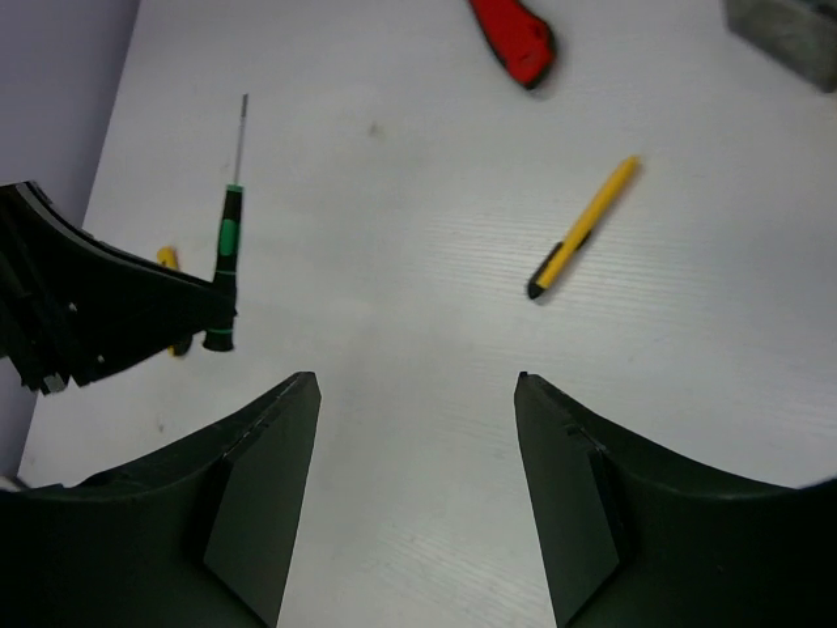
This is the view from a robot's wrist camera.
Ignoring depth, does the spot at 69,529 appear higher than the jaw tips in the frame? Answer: No.
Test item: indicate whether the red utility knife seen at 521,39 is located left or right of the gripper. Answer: Right.
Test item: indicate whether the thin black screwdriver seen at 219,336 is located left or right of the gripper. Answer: Left.
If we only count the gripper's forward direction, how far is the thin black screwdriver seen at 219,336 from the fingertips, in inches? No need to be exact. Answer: 4 in.
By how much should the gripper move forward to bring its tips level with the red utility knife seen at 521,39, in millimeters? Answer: 278 mm.
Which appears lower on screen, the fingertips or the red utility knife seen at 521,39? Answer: The fingertips.
